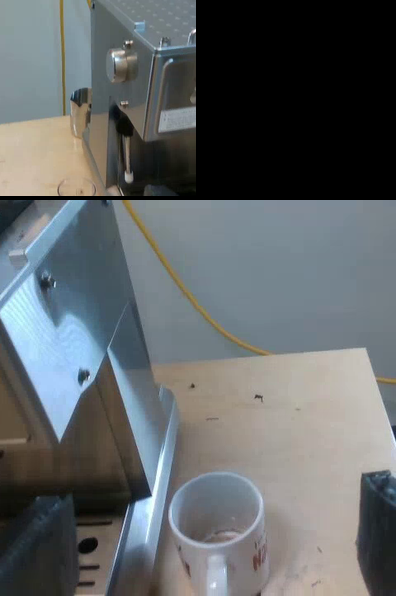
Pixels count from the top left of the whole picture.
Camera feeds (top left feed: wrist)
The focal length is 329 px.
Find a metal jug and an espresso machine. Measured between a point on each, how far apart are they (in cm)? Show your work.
Metal jug: pixel (79, 111), depth: about 70.0 cm
Espresso machine: pixel (166, 71), depth: about 29.2 cm
Difference in the image plane: about 5.5 cm
Depth difference = 70.0 - 29.2 = 40.8 cm
Distance = sqrt(difference in the image plane^2 + depth difference^2) = sqrt(5.5^2 + 40.8^2) = 41.2 cm
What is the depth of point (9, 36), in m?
0.98
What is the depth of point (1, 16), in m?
0.95
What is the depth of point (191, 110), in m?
0.33
